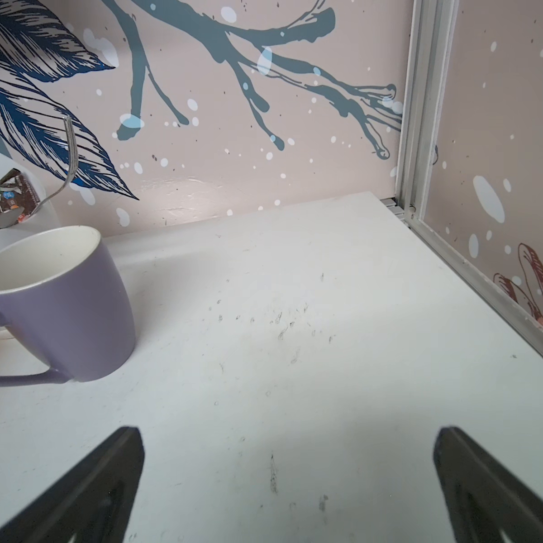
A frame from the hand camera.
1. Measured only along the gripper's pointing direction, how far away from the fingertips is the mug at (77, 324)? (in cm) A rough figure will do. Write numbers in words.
twelve centimetres
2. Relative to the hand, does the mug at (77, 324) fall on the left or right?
left
